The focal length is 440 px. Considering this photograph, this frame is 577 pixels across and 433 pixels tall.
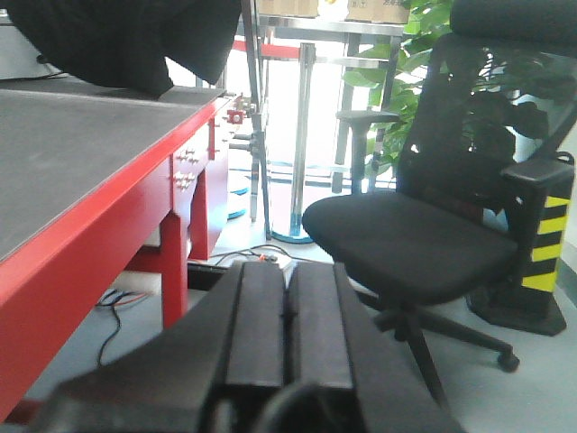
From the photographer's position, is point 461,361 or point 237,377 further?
point 461,361

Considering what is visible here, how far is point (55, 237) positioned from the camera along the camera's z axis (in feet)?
1.331

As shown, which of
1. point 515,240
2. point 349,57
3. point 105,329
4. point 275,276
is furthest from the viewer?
point 349,57

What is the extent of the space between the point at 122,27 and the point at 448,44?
94.9cm

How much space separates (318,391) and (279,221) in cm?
208.2

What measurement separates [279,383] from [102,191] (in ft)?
1.592

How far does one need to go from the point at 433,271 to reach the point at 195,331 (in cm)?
100.6

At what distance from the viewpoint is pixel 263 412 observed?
0.070 metres

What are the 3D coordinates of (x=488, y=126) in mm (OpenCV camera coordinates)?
(633, -209, 1365)

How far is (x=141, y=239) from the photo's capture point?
1.934 ft

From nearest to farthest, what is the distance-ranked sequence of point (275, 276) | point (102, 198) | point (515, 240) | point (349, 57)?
point (275, 276) → point (102, 198) → point (515, 240) → point (349, 57)

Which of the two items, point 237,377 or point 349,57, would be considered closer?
point 237,377

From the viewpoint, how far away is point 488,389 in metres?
1.278

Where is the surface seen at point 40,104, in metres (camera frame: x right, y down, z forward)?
(-0.476, -0.181, 0.889)

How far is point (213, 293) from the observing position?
0.331 feet

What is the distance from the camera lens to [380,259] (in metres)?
1.048

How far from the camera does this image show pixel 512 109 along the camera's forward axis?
1.337 m

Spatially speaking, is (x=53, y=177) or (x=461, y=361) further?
(x=461, y=361)

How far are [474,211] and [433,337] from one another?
0.459m

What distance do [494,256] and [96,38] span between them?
1.040 m

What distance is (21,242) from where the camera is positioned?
1.282 ft

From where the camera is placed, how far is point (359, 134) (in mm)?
1343

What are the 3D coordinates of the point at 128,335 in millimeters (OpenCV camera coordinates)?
(-485, 447, 1430)
